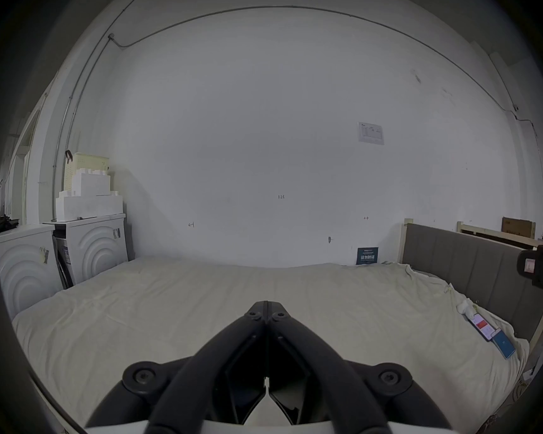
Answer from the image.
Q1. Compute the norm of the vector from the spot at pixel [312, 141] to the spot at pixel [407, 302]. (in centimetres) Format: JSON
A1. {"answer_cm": 108.8}

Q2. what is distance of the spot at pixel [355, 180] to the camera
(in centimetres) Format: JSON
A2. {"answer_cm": 114.0}

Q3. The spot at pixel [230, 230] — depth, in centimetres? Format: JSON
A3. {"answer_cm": 119.4}

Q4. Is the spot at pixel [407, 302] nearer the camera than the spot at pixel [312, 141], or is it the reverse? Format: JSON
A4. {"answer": "spot at pixel [407, 302]"}

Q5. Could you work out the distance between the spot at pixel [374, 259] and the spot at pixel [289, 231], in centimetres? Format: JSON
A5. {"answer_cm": 67.9}

